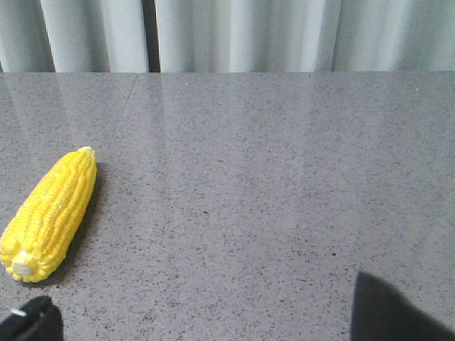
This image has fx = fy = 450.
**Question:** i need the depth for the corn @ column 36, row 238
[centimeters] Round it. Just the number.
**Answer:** 35

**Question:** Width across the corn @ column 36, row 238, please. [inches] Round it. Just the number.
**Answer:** 2

